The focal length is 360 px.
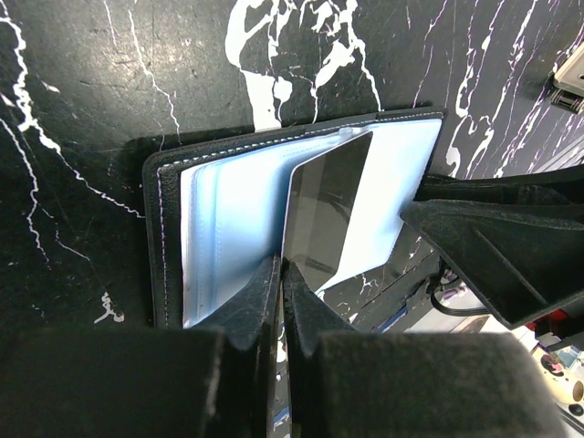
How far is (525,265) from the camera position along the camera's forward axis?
172 millimetres

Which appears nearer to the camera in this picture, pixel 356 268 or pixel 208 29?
pixel 208 29

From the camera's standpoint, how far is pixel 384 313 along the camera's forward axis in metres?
0.323

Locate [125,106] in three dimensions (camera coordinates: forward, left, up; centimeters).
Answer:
(8.7, 3.9, 2.8)

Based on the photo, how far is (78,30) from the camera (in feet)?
0.241

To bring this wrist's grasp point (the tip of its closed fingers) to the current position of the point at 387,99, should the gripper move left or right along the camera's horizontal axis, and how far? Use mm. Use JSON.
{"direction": "right", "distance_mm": 46}

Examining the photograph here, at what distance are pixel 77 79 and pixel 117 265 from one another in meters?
0.056

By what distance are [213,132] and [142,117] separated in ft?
0.072

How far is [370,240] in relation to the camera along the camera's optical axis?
204 mm

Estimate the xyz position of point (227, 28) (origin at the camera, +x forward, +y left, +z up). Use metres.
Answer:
(0.094, 0.015, 0.051)

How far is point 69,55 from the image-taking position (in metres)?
0.075

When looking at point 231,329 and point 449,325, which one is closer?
point 231,329

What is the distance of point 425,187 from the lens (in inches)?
8.28

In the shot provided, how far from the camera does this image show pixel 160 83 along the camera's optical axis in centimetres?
9.0

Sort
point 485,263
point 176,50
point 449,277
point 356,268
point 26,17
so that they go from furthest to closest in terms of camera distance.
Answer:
point 449,277
point 356,268
point 485,263
point 176,50
point 26,17

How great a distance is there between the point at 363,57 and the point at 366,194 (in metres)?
0.064

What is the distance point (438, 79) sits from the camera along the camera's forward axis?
0.173 metres

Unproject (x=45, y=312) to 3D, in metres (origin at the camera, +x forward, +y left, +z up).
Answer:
(0.103, 0.070, -0.026)

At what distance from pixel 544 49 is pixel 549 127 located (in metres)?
0.142

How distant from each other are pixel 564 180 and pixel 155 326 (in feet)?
0.654

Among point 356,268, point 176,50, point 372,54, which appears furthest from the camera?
point 356,268

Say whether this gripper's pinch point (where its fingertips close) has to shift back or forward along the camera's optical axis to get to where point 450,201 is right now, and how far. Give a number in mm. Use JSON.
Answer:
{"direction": "forward", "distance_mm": 36}

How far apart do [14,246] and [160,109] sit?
5.0 centimetres

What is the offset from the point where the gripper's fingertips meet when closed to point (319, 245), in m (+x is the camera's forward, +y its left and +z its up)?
(0.017, -0.018, 0.008)

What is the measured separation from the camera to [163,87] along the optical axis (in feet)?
0.299

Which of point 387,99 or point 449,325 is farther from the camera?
point 449,325

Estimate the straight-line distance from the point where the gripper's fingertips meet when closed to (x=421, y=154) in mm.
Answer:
99
